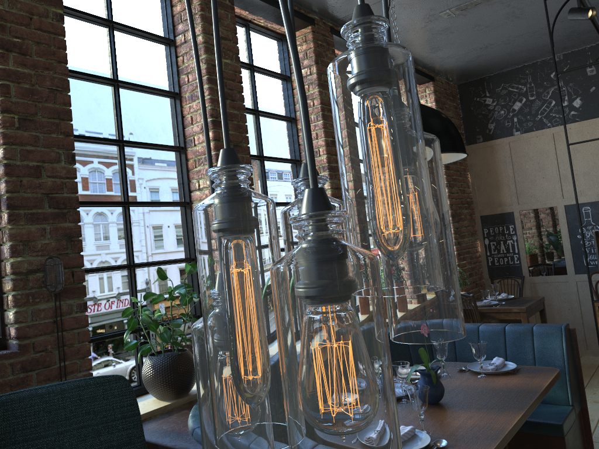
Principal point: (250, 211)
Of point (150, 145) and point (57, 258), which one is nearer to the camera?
point (57, 258)

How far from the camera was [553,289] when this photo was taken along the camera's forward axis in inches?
227

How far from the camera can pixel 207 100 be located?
3.04 metres

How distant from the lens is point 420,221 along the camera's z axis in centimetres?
43

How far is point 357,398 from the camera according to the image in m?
0.33

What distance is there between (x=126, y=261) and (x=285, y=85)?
2.09 meters

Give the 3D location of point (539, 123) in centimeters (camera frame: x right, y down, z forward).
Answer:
(329, -100, 587)

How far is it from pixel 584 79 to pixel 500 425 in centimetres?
486

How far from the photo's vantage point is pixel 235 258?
442 mm

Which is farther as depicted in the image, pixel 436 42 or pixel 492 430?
pixel 436 42

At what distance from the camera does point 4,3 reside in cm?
216

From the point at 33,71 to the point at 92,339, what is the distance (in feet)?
4.22

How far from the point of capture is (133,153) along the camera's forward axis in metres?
2.91

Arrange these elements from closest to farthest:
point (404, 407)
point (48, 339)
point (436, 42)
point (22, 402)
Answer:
point (22, 402)
point (48, 339)
point (404, 407)
point (436, 42)

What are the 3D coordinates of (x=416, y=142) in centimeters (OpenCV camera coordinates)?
(14, -6, 44)

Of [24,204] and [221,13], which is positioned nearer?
[24,204]

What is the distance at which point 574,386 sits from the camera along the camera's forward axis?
3.22 meters

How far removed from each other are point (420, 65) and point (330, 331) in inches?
229

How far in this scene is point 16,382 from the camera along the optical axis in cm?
199

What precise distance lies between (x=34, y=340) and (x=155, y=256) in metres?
0.96

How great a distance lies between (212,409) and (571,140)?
6364mm

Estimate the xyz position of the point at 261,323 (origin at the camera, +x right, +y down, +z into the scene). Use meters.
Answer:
(0.01, 0.10, 0.44)

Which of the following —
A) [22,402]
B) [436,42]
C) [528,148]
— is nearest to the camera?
[22,402]
